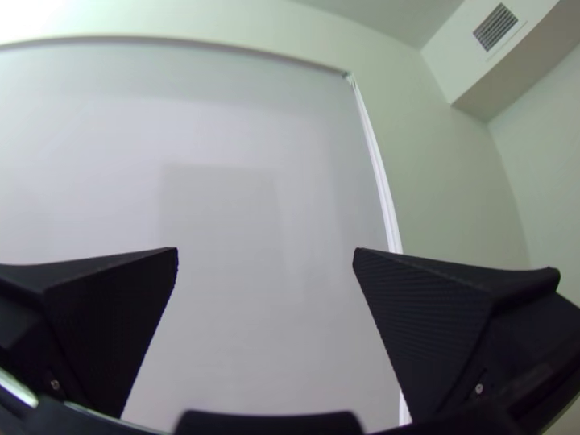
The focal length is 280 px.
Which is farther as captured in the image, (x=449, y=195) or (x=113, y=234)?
(x=449, y=195)

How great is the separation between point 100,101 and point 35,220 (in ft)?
0.957

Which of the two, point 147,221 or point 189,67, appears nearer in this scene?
point 147,221

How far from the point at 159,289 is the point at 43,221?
494 millimetres

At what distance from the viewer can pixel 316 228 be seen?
58.3 cm

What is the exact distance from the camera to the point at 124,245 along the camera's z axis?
0.422m

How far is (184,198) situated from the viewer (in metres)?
0.488

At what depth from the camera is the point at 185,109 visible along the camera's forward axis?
532 mm

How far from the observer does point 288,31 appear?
29.21 inches

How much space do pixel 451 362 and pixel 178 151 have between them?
546mm

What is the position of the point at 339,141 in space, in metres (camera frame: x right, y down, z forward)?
(0.127, -0.190, 0.675)

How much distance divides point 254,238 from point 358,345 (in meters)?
0.326

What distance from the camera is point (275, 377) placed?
465 mm

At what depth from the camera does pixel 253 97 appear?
610 millimetres

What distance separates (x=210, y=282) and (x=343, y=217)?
12.59 inches

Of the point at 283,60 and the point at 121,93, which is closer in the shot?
the point at 121,93

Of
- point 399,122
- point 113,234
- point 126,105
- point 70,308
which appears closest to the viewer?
point 70,308

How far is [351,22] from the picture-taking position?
0.935 metres

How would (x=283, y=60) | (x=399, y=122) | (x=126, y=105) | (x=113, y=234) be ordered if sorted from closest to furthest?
1. (x=113, y=234)
2. (x=126, y=105)
3. (x=283, y=60)
4. (x=399, y=122)

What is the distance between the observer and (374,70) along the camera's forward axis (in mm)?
859

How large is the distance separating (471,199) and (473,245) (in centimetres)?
18.7

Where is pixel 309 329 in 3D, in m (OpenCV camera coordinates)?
(0.041, 0.222, 0.518)

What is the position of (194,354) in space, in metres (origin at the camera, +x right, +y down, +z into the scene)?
(-0.161, 0.247, 0.424)
